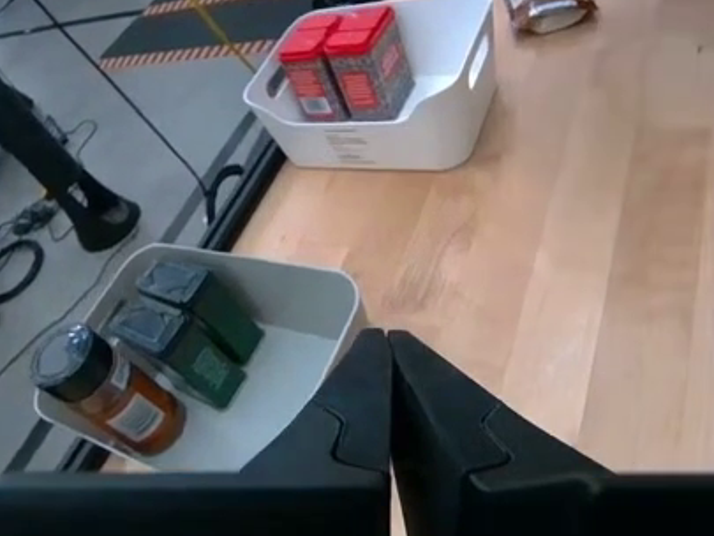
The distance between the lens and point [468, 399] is 8 centimeters.
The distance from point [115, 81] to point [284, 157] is 272 centimeters.
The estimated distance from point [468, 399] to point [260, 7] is 302 centimeters.
